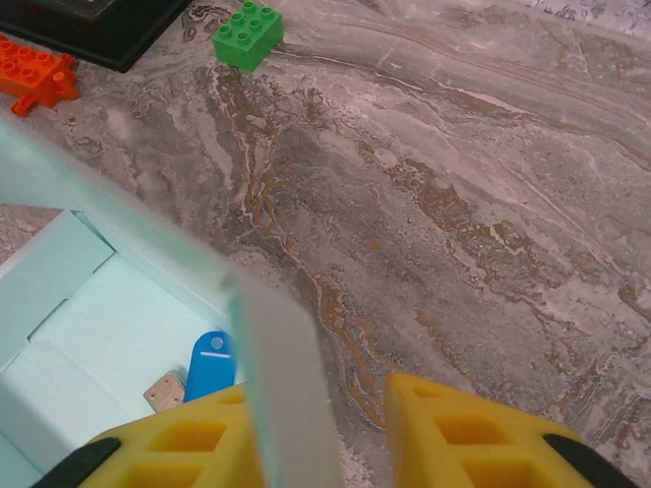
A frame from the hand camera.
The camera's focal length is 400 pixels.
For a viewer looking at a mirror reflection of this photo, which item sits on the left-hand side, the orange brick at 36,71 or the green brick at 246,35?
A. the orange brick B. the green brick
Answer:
B
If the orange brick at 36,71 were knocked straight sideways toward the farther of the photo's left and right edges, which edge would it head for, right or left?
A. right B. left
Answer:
A
